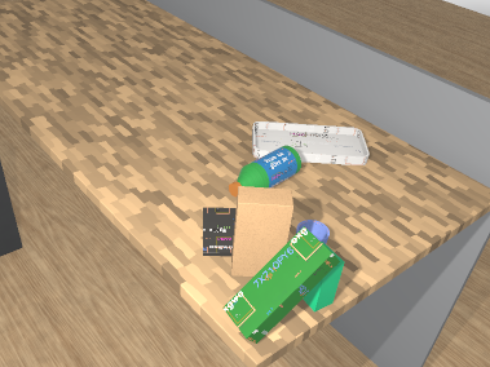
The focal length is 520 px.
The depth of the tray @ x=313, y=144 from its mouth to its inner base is 2.0 centimeters.
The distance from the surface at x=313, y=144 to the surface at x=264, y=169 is 26.4 centimeters.
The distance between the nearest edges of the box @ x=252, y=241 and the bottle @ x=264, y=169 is 15.6 centimeters.
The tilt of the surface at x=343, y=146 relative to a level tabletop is 1°.
